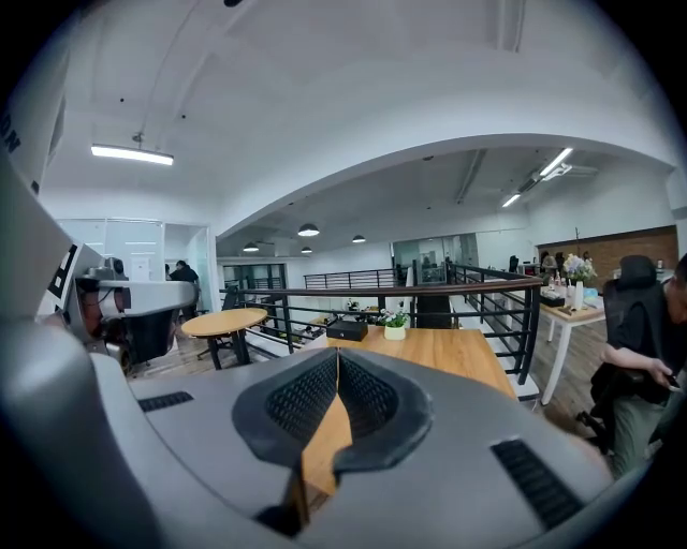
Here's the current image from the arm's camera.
Prompt: Tell me whether the spot at pixel <206, 196> is closer to the camera than the spot at pixel <455, 184>. Return a boolean.
Response: true

Prompt: Give me the range from the camera to the spot at pixel <259, 216>. I need it in m. Reply in plain English.
Response: The depth is 2.34 m.

Prompt: Q: distance between the spot at pixel <259, 216> and the spot at pixel <455, 184>? I need it in m. Reply in plain English.
Response: Straight line: 5.45 m.

Prompt: Between the spot at pixel <481, 205> and the spot at pixel <256, 235>, what's closest to the camera? Reply in plain English.
Response: The closer one is the spot at pixel <481, 205>.

Prompt: Can you tell how far the spot at pixel <231, 194> is from the camera? I need it in m. Reply in plain English.
Response: I'd estimate 2.68 m.

Prompt: Next, the distance between the spot at pixel <481, 205> and the spot at pixel <206, 196>. I need it in m. Reply in plain English.
Response: Around 8.30 m, point to point.

